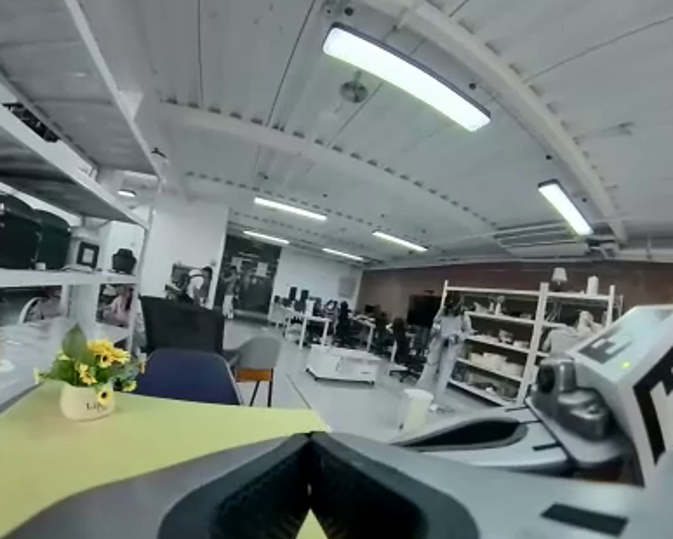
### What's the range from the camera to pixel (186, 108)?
The camera is 244.3 centimetres from pixel (186, 108).

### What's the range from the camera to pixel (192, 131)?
The camera is 293.8 centimetres from pixel (192, 131).

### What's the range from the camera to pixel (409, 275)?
The camera is 573.8 centimetres from pixel (409, 275).

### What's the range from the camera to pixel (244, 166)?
The camera is 384.5 centimetres from pixel (244, 166).

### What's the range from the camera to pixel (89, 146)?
The camera is 130.8 centimetres from pixel (89, 146).

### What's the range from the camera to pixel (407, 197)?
The camera is 353.8 centimetres from pixel (407, 197).

